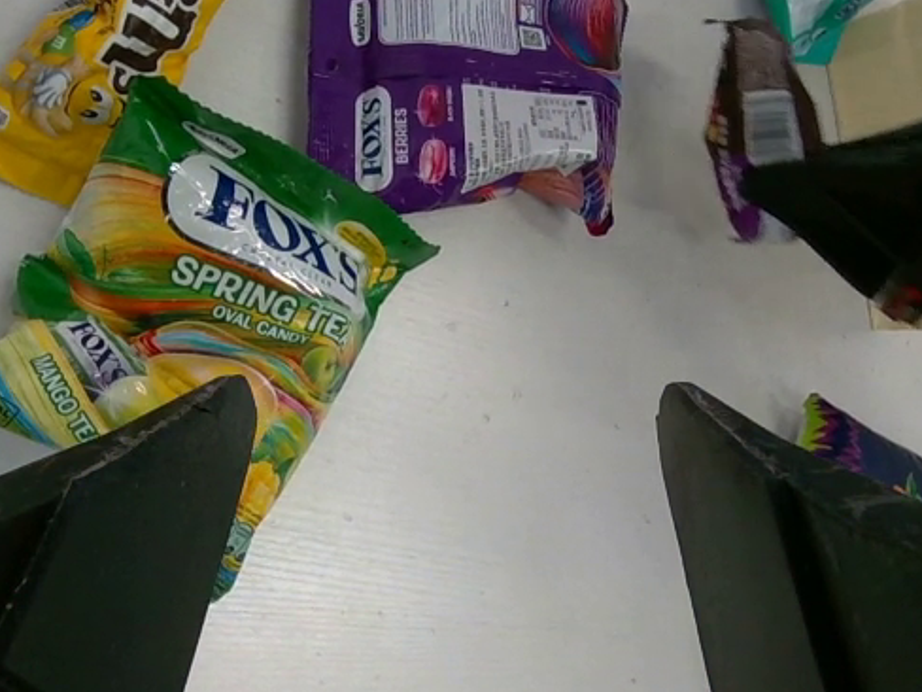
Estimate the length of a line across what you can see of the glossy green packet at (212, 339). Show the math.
True size ≈ 10.9 cm
Opposite edges: (57, 237), (324, 414)
Size in the image = √((324 − 57)² + (414 − 237)²) = 320 px
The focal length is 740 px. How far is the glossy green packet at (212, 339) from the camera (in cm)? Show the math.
Depth = focal length × true size ÷ size in the image = 740 × 10.9 ÷ 320 = 25.2 cm
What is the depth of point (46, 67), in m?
0.243
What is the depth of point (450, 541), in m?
0.346
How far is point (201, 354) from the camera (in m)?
0.252
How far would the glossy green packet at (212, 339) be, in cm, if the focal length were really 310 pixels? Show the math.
Depth = focal length × true size ÷ size in the image = 310 × 10.9 ÷ 320 = 10.6 cm
